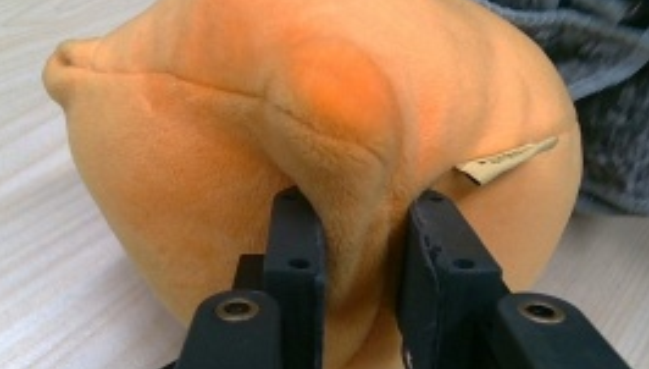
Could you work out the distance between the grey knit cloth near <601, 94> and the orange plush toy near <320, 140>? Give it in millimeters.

Approximately 142 millimeters

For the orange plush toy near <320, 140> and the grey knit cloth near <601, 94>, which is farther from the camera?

The grey knit cloth

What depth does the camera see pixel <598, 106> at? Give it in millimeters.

Approximately 190 millimeters

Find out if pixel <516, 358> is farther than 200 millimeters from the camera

No

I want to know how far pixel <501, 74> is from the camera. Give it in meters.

Approximately 0.110 meters

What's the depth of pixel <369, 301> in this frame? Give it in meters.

Approximately 0.102 meters

